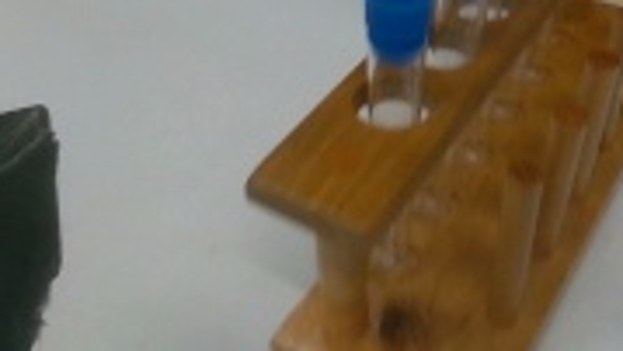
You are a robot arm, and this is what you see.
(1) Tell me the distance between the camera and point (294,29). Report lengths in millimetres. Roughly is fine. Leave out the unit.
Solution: 387
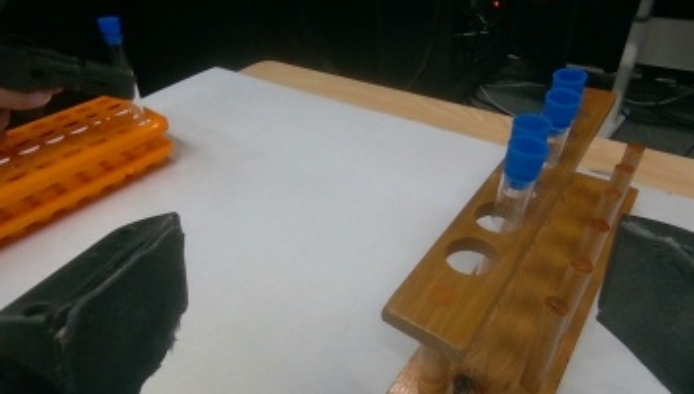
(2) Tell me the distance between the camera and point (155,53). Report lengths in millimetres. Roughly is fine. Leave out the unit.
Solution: 1254
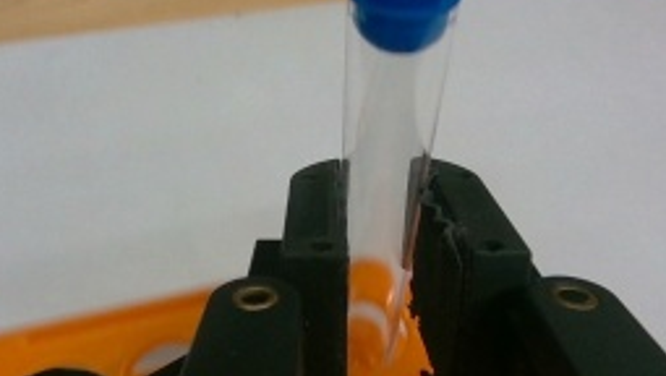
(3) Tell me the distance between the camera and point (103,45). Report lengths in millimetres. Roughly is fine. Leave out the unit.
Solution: 270
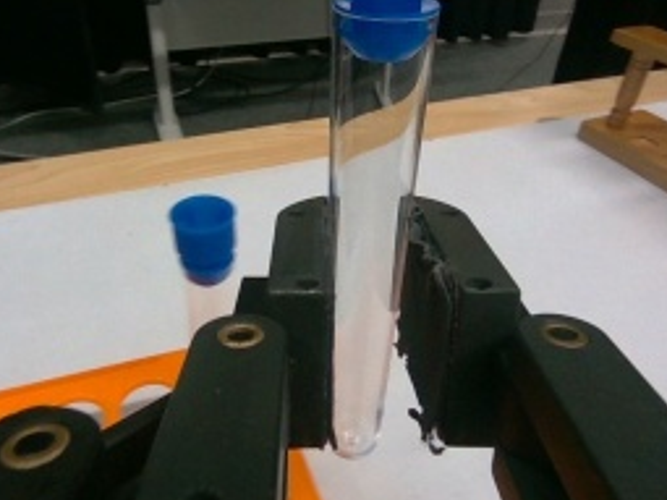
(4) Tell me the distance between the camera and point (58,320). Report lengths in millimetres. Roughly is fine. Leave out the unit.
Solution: 268
